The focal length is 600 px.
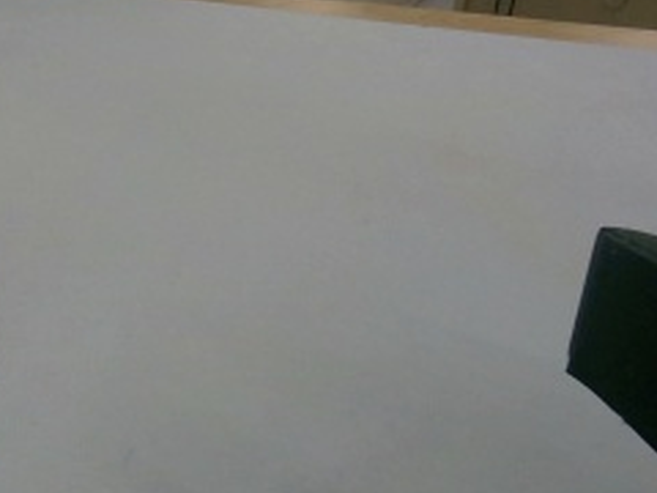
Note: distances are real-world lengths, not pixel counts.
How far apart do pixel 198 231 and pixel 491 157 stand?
12.8 cm

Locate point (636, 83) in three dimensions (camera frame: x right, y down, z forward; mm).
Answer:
(149, -80, 322)

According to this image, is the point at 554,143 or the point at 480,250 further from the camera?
the point at 554,143

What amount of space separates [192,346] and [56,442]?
4.7 cm

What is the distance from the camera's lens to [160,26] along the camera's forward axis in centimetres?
39.9

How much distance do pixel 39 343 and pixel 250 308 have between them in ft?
0.22

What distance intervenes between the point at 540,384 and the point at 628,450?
0.02m

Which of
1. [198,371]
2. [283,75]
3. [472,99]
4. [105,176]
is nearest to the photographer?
[198,371]

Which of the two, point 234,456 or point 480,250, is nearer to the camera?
point 234,456

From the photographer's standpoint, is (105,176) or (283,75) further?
(283,75)

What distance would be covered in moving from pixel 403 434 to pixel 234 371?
4.9 centimetres

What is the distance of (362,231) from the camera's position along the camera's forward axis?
221 mm

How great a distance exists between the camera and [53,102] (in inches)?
11.98

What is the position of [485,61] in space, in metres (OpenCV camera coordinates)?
(0.084, -0.101, 0.346)

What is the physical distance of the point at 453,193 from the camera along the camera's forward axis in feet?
0.80

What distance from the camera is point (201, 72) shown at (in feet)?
1.11

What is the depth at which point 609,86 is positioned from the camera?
32.1 cm

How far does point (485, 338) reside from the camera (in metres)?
0.18

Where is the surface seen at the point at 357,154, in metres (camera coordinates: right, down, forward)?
(0.011, -0.040, 0.265)

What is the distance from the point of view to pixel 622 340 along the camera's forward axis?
0.09 meters

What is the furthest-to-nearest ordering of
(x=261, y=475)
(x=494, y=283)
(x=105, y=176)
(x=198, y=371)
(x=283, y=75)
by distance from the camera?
(x=283, y=75) > (x=105, y=176) > (x=494, y=283) > (x=198, y=371) > (x=261, y=475)

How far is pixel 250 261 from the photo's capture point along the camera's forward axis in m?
0.21

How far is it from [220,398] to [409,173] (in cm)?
13.4
